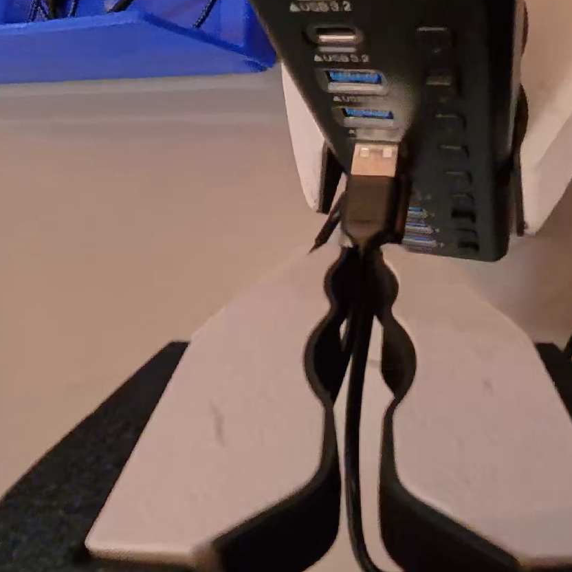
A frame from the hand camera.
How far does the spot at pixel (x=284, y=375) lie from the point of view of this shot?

approximately 8.9 centimetres

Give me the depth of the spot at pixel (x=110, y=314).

approximately 35.3 centimetres

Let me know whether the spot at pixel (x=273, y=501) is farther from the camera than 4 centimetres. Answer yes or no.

yes

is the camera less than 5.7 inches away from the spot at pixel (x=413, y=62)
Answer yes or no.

yes

